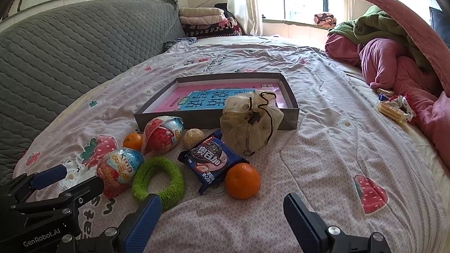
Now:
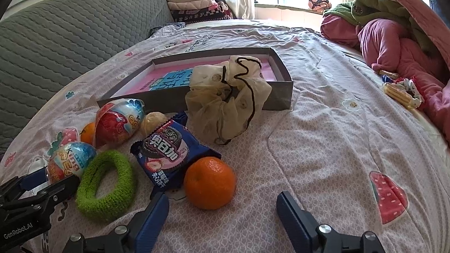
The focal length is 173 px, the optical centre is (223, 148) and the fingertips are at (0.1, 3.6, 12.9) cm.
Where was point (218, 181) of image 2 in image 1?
[251, 178]
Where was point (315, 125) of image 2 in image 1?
[315, 141]
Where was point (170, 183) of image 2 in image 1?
[215, 181]
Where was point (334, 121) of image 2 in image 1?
[329, 139]
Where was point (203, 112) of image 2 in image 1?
[234, 132]
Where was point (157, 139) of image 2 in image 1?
[203, 150]
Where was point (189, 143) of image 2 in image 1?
[228, 153]
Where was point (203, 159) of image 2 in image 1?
[239, 164]
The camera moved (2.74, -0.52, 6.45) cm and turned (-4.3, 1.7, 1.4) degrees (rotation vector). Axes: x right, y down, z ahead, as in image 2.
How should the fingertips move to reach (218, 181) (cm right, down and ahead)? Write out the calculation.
Match in image 1: (251, 178)
Lens distortion: small
Without the rotation = (251, 178) rotated by (4.3, -1.7, -1.4) degrees = (246, 164)
Shift in x = 246 - 218 = 28 px
Pixels from centre = 246 - 223 = 23 px
Depth = (focal length * move right - pixels from centre * move ahead) / shift = (173 * 2.74 - 23 * 6.45) / 28 = (474.02 - 148.35) / 28 = 325.67 / 28 = 11.6 cm
Right of the camera = (x - centre x) * depth / focal length = (218 - 223) * 11.6 / 173 = -0.3 cm
Down from the camera = (y - centre y) * depth / focal length = (181 - 148) * 11.6 / 173 = 2.2 cm
Offset = (right, down, depth) - fingertips = (-0.3, 2.2, 11.6) - (0.1, 3.6, 12.9) = (-0.4, -1.4, -1.3) cm
Would the fingertips close on that exact spot? maybe
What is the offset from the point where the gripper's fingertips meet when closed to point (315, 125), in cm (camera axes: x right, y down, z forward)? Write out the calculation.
Match in image 1: (315, 141)
Lens distortion: too large to triangulate
Estimated depth ≈ 17.0 cm
Right of the camera ≈ 10.1 cm
Down from the camera ≈ -2.5 cm
Offset = (right, down, depth) - fingertips = (10.1, -2.5, 17.0) - (0.1, 3.6, 12.9) = (10.0, -6.1, 4.1) cm
Would the fingertips close on that exact spot? no
